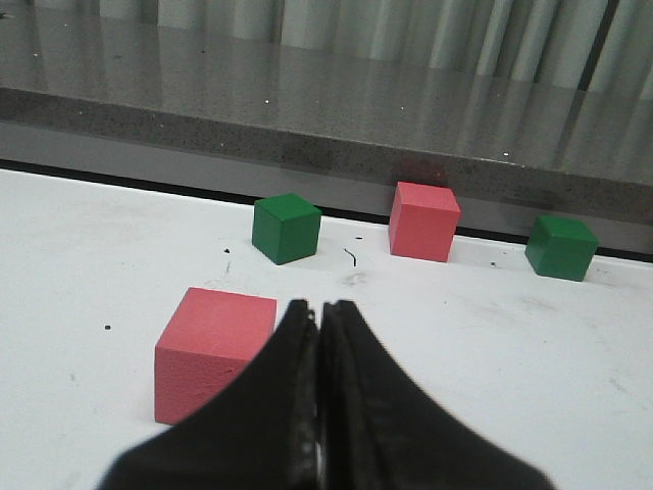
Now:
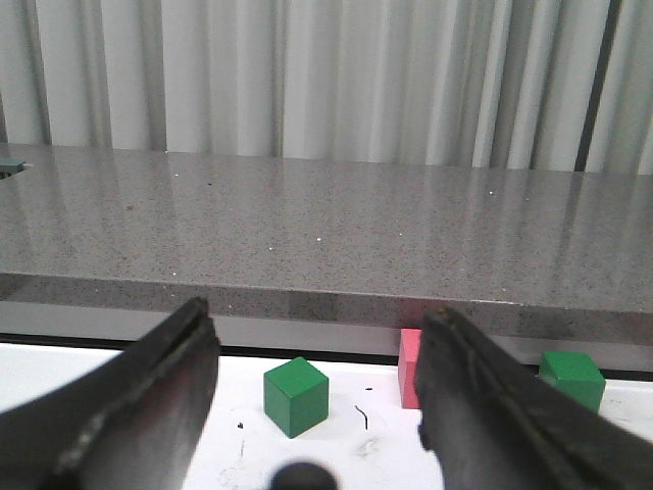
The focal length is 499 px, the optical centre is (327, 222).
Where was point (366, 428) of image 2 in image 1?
[354, 265]
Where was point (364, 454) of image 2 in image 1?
[351, 283]
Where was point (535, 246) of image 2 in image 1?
[537, 131]
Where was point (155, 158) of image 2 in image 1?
[146, 28]
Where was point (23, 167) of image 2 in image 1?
[4, 17]
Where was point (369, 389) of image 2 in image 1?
[359, 238]
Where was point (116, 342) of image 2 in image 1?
[98, 175]
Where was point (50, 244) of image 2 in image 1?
[30, 70]
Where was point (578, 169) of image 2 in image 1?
[581, 89]
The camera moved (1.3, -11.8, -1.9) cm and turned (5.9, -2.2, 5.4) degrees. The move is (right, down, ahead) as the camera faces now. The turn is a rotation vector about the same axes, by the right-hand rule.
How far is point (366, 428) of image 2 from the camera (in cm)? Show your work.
Same point in image 1: (354, 265)
Lens distortion: small
Without the rotation = (354, 265) rotated by (-5.9, 2.2, -5.4) degrees = (380, 314)
Shift in y = 314 − 428 = -114 px
Pixels from centre = 314 − 222 = 92 px
Depth = (focal length × move down − pixels from centre × move ahead) ÷ shift = (499 × (-11.8) − 92 × (-1.9)) ÷ (-114) = (-5888.2 − (-174.8)) ÷ (-114) = -5713.4 ÷ (-114) = 50.1 cm
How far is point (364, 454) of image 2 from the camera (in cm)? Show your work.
Same point in image 1: (351, 283)
Lens distortion: small
Without the rotation = (351, 283) rotated by (-5.9, 2.2, -5.4) degrees = (379, 333)
Shift in y = 333 − 454 = -121 px
Pixels from centre = 333 − 222 = 111 px
Depth = (focal length × move down − pixels from centre × move ahead) ÷ shift = (499 × (-11.8) − 111 × (-1.9)) ÷ (-121) = (-5888.2 − (-210.9)) ÷ (-121) = -5677.3 ÷ (-121) = 46.9 cm
